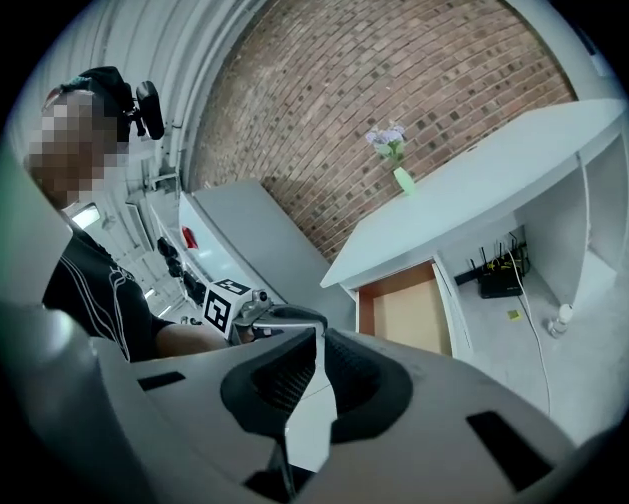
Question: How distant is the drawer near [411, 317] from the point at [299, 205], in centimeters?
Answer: 98.4 cm.

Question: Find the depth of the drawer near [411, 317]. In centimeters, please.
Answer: 43.8 cm.

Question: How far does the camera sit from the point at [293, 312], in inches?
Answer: 10.1 in.

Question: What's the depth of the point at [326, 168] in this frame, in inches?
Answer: 34.6 in.

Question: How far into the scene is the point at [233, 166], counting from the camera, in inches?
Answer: 45.7 in.

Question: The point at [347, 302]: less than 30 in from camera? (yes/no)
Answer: No.

